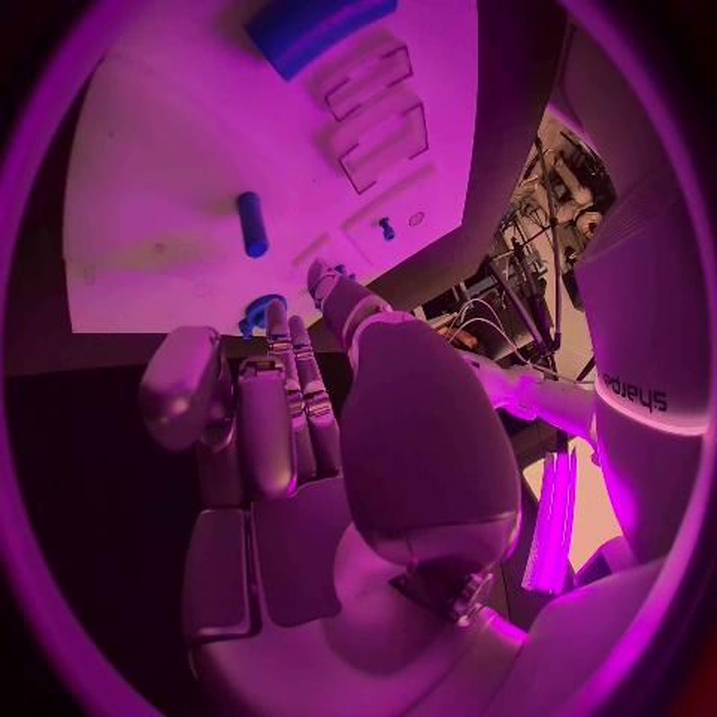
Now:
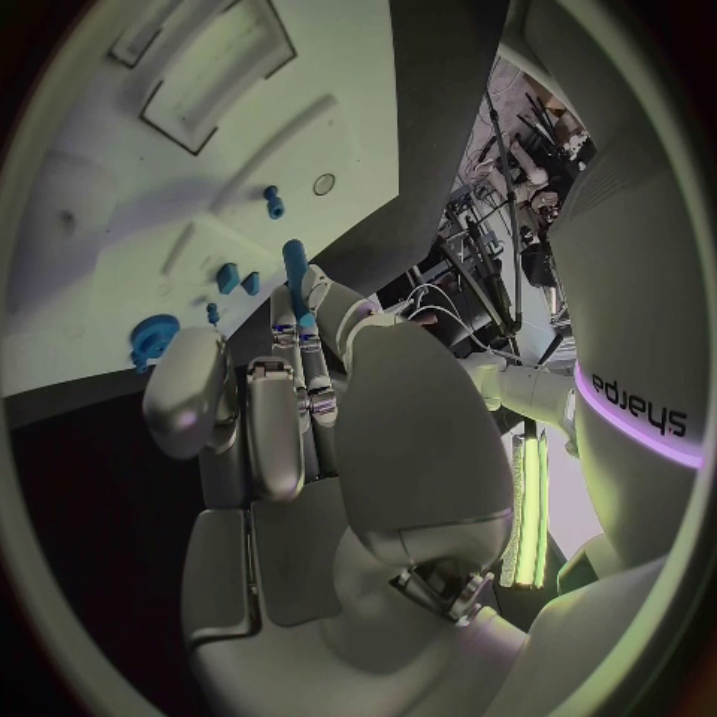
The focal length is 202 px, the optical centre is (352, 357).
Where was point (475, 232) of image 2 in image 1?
[521, 253]
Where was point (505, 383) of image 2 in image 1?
[540, 395]
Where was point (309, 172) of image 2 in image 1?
[409, 211]
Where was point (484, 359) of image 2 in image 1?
[523, 371]
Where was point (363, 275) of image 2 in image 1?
[422, 289]
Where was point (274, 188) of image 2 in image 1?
[387, 219]
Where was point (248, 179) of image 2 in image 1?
[374, 212]
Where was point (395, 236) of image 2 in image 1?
[452, 256]
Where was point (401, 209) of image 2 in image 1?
[459, 234]
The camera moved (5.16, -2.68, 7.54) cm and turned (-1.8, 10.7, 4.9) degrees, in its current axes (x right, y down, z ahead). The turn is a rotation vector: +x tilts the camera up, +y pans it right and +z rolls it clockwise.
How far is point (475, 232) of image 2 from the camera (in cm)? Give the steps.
In image 1: (521, 253)
Lens distortion: too large to triangulate
Depth by eye ≈ 58.5 cm
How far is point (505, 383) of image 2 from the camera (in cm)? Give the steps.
In image 1: (540, 395)
Lens distortion: too large to triangulate
Depth by eye ≈ 38.2 cm
